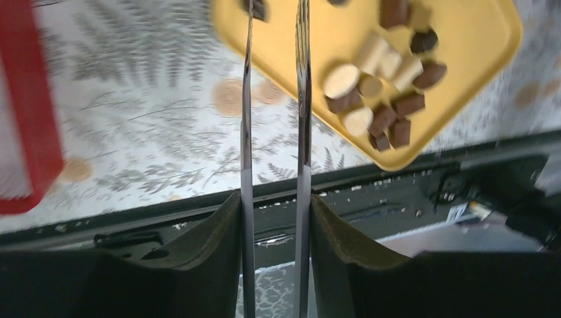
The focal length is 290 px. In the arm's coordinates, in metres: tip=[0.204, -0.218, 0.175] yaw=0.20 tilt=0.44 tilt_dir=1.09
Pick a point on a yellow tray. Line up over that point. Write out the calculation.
Yellow tray: pixel (475, 24)
Spot straight below the gripper: (232, 97)
Gap right in the picture ≈ 0.274 m
Gap up in the picture ≈ 0.065 m
Picture right, in the arm's axes = (cos(yaw), sin(yaw)) = (cos(0.20), sin(0.20)) = (0.980, 0.199)
Picture up, in the arm's axes = (-sin(yaw), cos(yaw)) = (-0.199, 0.980)
Move = gap right * picture right + gap up * picture up = 0.274 * (0.980, 0.199) + 0.065 * (-0.199, 0.980) = (0.256, 0.118) m
New position = tip + move = (0.204, -0.218) + (0.256, 0.118) = (0.460, -0.100) m
Distance to move = sqrt(0.256^2 + 0.118^2) = 0.282 m
Lined up before moving (within 0.02 m)? 0.282 >= 0.02, so no
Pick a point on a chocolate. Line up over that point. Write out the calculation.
Chocolate: pixel (425, 39)
Spot straight below the gripper: (232, 97)
Gap right in the picture ≈ 0.200 m
Gap up in the picture ≈ 0.052 m
Picture right, in the arm's axes = (cos(yaw), sin(yaw)) = (cos(0.20), sin(0.20)) = (0.980, 0.199)
Picture up, in the arm's axes = (-sin(yaw), cos(yaw)) = (-0.199, 0.980)
Move = gap right * picture right + gap up * picture up = 0.200 * (0.980, 0.199) + 0.052 * (-0.199, 0.980) = (0.186, 0.091) m
New position = tip + move = (0.204, -0.218) + (0.186, 0.091) = (0.390, -0.127) m
Distance to move = sqrt(0.186^2 + 0.091^2) = 0.207 m
Lined up before moving (within 0.02 m)? 0.207 >= 0.02, so no
